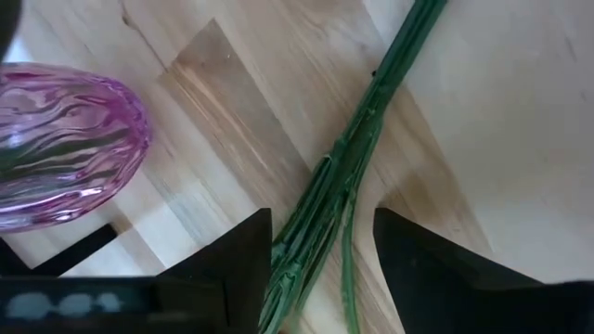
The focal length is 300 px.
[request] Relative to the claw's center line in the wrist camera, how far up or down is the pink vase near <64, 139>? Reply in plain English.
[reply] It's 3.2 centimeters up.
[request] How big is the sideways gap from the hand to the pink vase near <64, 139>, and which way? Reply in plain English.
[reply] About 8.5 centimeters left, I think.
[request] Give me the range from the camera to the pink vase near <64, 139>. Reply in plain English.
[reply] Close to 9.6 centimeters.
